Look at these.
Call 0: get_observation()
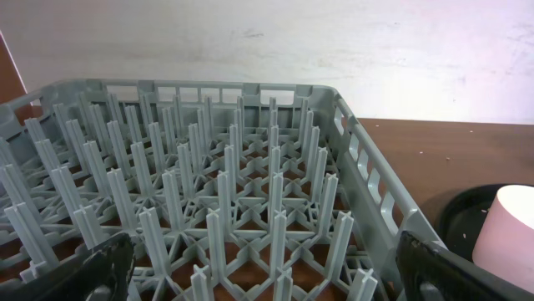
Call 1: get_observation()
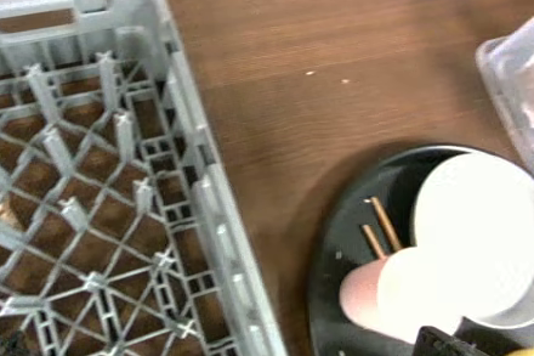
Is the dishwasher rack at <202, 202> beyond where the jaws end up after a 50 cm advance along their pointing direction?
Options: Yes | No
No
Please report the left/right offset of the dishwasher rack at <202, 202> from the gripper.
1.8 cm left
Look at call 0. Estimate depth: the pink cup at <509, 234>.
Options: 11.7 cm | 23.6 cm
23.6 cm
